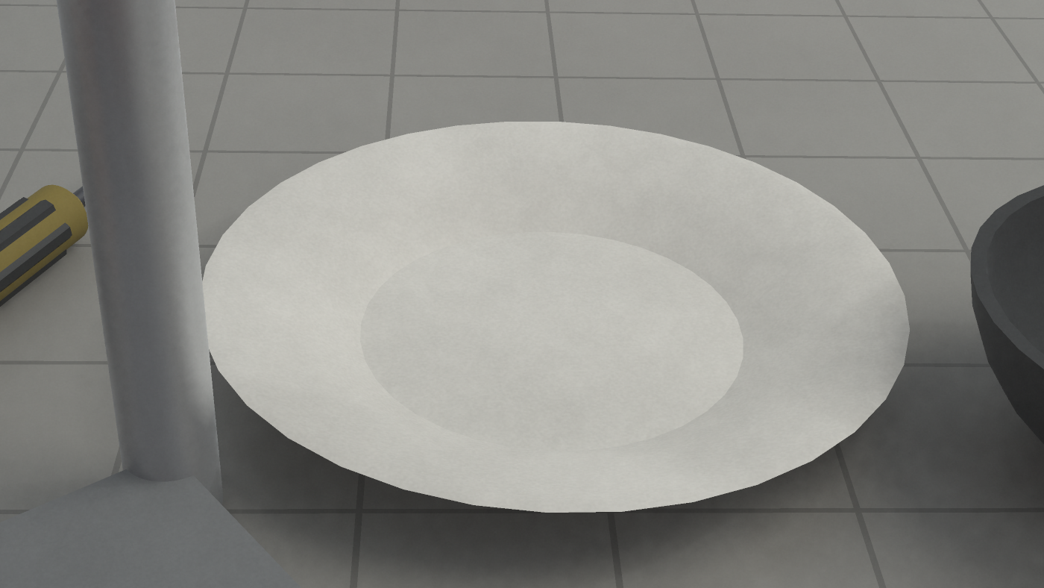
What is the true 3D distance from pixel (705, 105) to pixel (135, 442)? Round it. Answer: Approximately 0.21m
How much more remote from the camera is the plate at (554, 316) than pixel (1024, 567)? Round it. Answer: Approximately 0.05m
How much farther away does pixel (22, 372) sit than pixel (135, 442)? Round it. Answer: Approximately 0.05m
What is the distance between the camera and pixel (822, 199)? Round it. Answer: Approximately 0.35m
What depth does the camera see pixel (923, 334) at? Round it. Answer: Approximately 0.34m
